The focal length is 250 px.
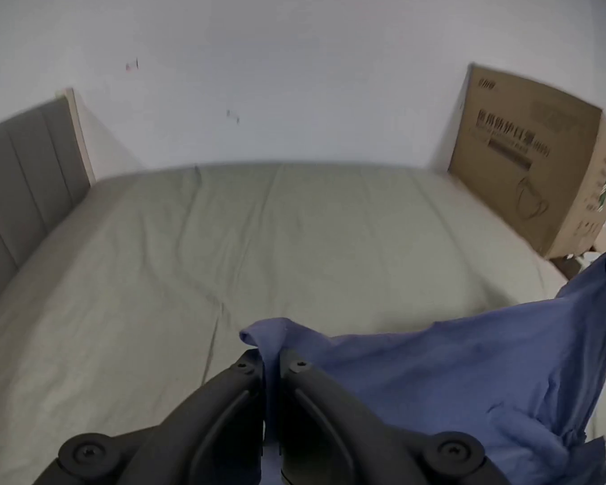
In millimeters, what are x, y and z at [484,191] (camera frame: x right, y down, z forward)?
(712, -195, 830)

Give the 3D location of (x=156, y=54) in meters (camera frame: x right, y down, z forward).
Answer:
(-0.444, -0.612, 0.576)

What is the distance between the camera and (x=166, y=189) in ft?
2.227

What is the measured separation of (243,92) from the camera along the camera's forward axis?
72.5cm

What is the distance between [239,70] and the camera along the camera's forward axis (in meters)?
0.679

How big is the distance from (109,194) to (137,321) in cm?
57.5

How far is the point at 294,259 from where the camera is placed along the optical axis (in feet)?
1.566

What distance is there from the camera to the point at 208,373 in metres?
0.285

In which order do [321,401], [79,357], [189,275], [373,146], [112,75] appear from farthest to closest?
1. [373,146]
2. [112,75]
3. [189,275]
4. [79,357]
5. [321,401]

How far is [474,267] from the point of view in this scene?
504 millimetres

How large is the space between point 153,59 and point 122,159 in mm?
390

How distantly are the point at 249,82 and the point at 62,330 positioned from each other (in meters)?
0.833

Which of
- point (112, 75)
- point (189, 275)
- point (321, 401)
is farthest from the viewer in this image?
point (112, 75)

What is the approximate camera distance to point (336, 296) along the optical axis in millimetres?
414

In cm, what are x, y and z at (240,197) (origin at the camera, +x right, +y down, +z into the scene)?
(-16.4, -11.9, 65.0)

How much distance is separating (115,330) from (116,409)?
0.133m

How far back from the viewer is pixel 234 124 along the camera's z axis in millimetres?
786

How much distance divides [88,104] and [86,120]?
0.203 feet

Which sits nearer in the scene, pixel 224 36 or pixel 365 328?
pixel 365 328

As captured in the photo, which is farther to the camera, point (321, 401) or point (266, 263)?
point (266, 263)

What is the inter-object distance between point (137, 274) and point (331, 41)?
0.869 m

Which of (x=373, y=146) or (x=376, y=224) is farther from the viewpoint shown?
(x=373, y=146)

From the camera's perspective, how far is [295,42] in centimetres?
65.3
